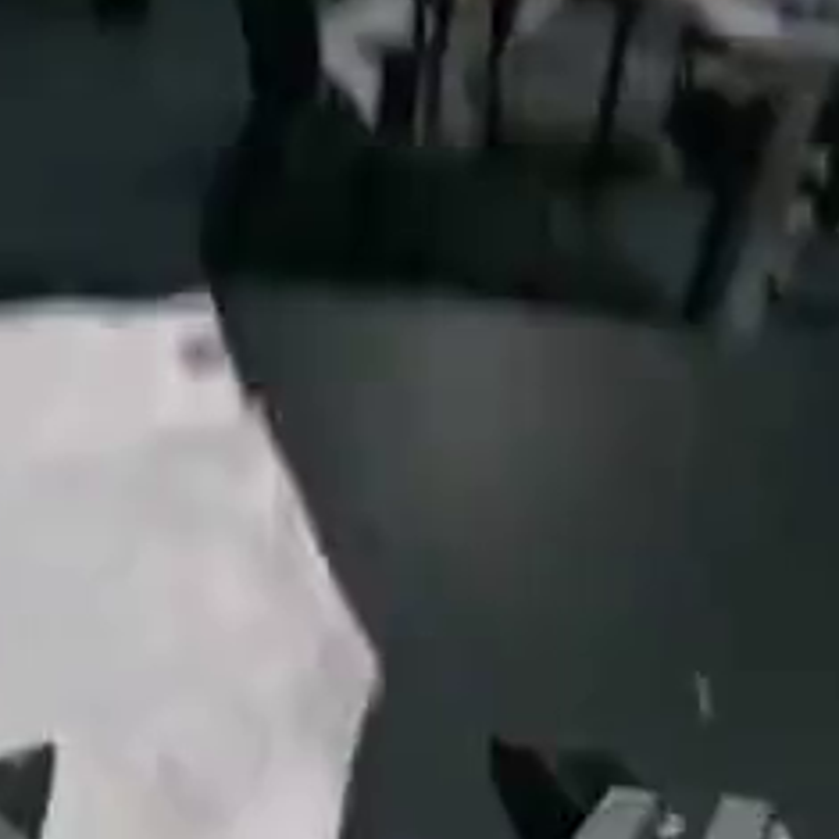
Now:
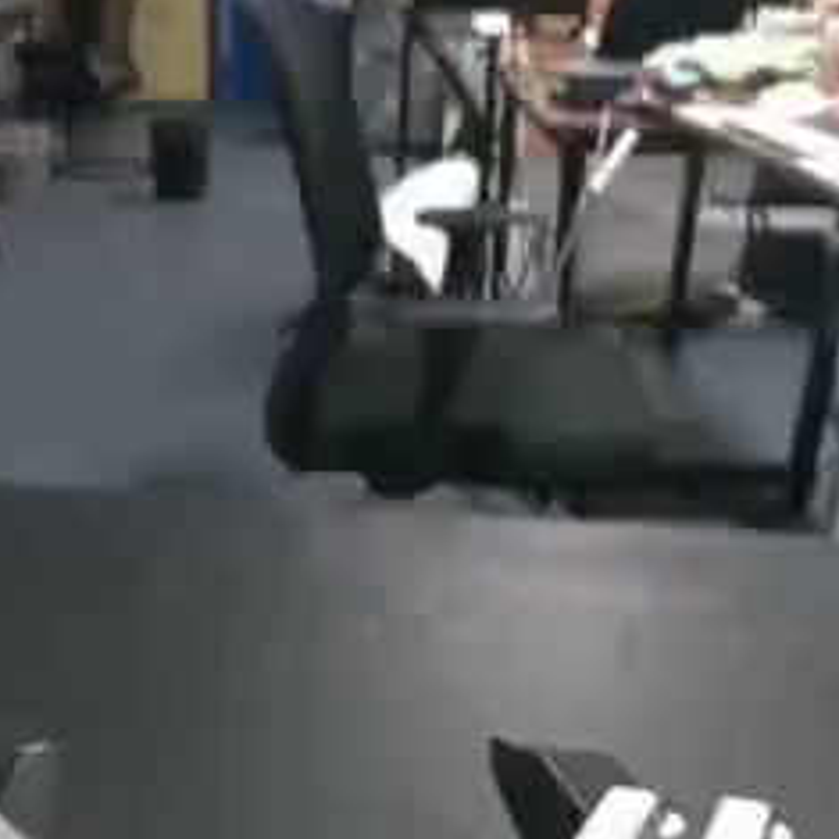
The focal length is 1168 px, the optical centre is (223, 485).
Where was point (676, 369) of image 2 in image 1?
[592, 211]
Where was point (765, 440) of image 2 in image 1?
[667, 282]
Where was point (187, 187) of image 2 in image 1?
[128, 4]
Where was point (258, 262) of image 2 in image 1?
[194, 86]
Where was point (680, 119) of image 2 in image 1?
out of view
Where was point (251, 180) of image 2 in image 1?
[192, 1]
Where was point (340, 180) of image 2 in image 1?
[284, 4]
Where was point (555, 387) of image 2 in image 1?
[470, 216]
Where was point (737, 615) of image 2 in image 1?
[562, 365]
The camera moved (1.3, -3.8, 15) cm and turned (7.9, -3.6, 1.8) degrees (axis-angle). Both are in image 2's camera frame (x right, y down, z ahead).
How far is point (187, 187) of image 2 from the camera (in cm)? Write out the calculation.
In image 1: (128, 4)
Lens distortion: small
Without the rotation = (128, 4) rotated by (-7.9, 3.6, -1.8) degrees = (192, 186)
Shift in x = 192 - 187 = 5 px, too small to triangulate
Depth ≈ 536.7 cm
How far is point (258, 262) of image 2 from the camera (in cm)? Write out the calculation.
In image 1: (194, 86)
Lens distortion: small
Without the rotation = (194, 86) rotated by (-7.9, 3.6, -1.8) degrees = (258, 259)
Shift in y = 259 - 262 = -3 px, too small to triangulate
Depth ≈ 437.3 cm
